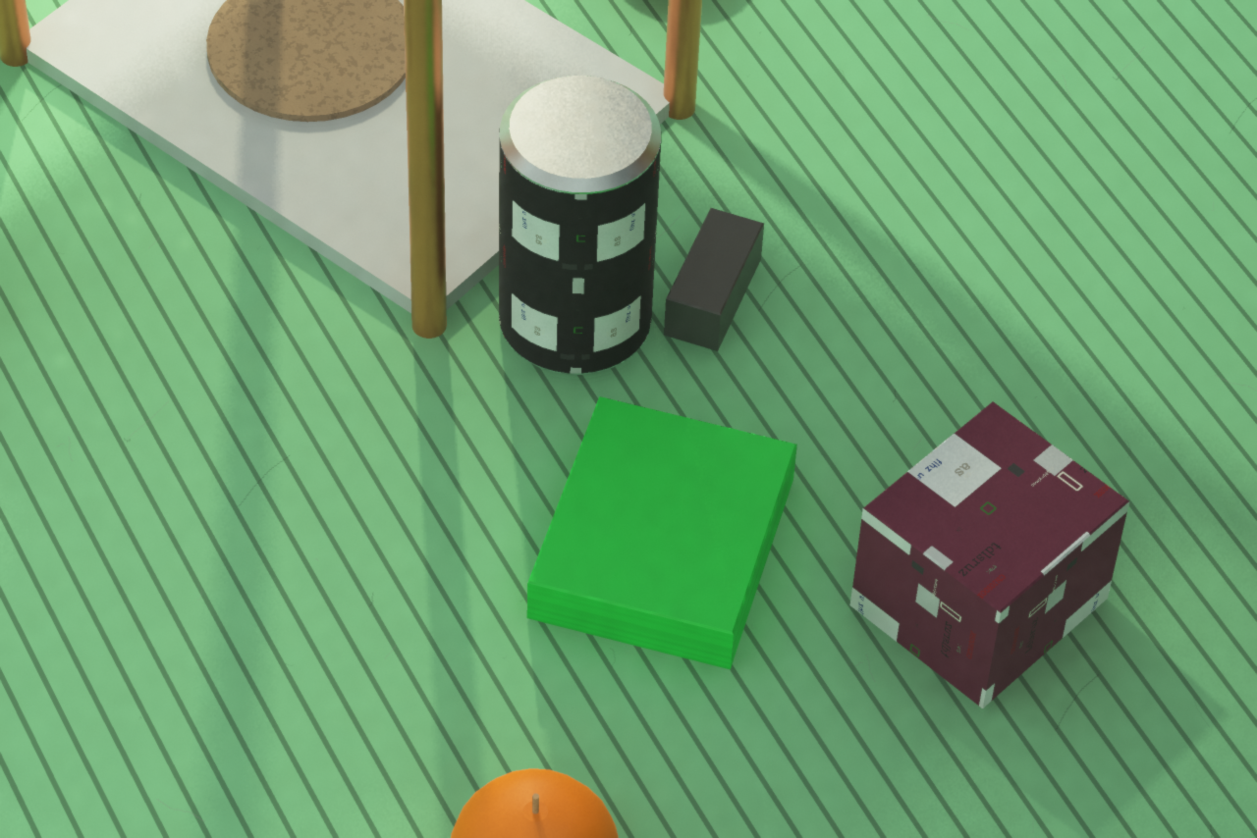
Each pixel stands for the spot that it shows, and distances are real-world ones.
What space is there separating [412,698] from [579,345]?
17.9 centimetres

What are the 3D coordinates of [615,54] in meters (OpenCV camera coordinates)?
(-0.006, -0.169, 1.641)

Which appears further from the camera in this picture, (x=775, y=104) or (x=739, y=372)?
(x=775, y=104)

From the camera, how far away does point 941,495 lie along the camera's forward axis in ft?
4.59

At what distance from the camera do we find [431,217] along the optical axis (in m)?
1.47

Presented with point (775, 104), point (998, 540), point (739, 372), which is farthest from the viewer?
point (775, 104)

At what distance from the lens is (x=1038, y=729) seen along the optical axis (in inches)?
55.48

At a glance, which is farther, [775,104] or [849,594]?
[775,104]

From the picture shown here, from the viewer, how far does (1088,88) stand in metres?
1.64

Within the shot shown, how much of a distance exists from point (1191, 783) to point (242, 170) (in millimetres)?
501

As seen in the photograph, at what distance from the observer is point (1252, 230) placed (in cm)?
158.4

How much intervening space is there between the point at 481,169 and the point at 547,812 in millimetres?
376

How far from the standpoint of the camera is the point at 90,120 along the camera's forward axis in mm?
1605

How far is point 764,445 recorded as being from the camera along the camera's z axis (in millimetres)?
1464

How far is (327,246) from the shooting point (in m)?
1.55

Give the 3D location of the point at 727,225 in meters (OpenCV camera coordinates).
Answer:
(0.043, -0.084, 1.542)

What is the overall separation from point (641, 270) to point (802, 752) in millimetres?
220
